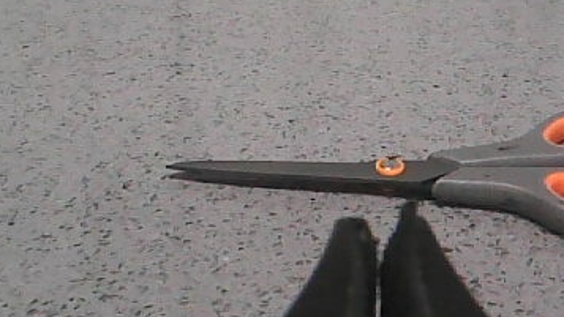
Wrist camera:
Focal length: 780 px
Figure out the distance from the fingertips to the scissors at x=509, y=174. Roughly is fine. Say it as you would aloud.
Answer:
One hundred sixty-six millimetres.
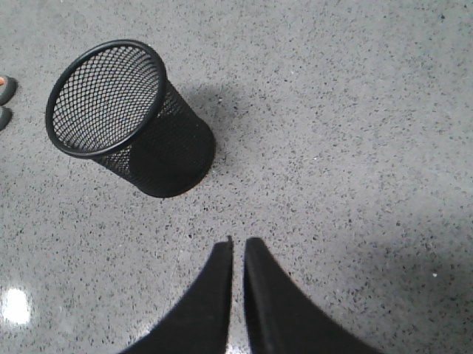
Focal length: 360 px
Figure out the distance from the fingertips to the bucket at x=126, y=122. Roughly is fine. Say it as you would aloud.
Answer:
Two hundred thirty-one millimetres.
